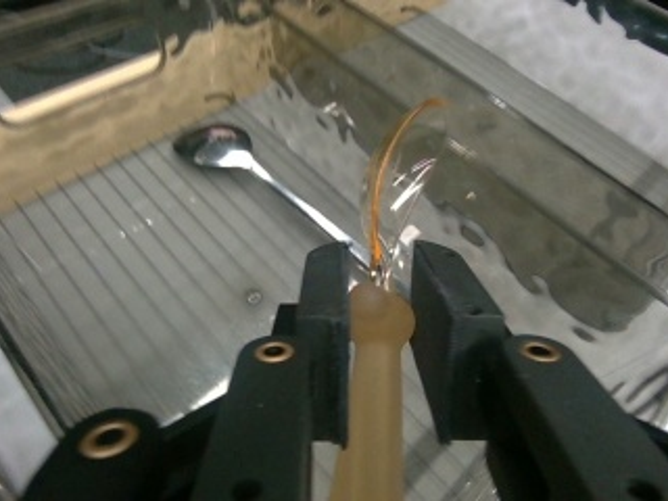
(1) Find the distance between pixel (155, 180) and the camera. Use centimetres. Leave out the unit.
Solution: 23.7
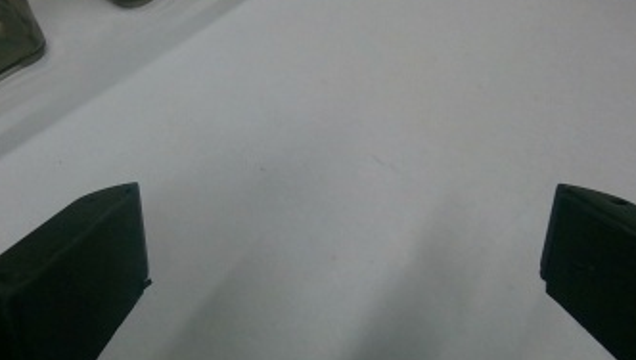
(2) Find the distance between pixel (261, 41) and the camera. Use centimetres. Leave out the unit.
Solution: 18.2
